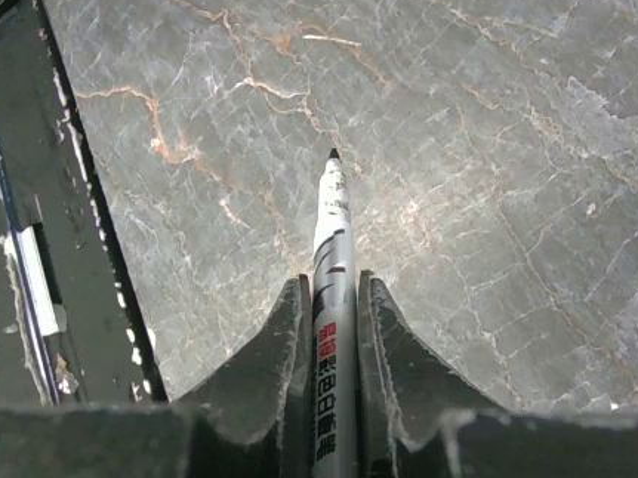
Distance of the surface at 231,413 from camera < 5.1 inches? Yes.
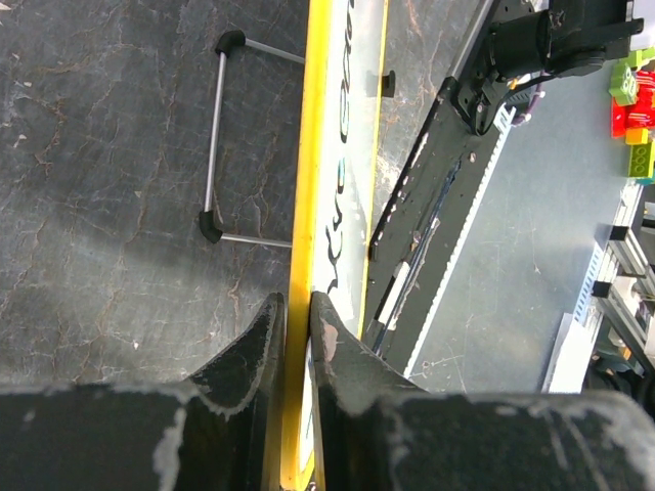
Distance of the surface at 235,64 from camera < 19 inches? Yes.
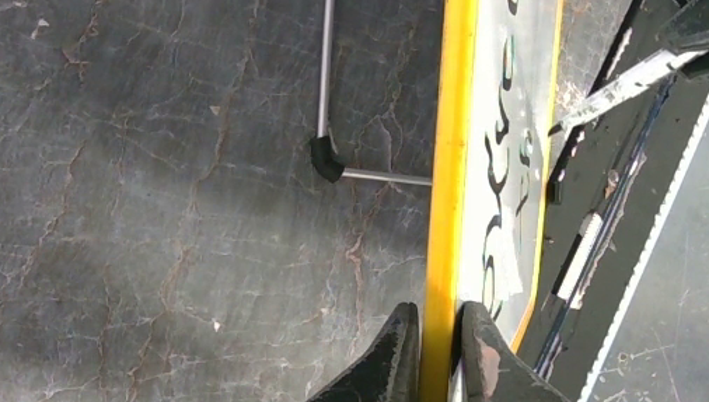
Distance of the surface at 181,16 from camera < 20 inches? Yes.
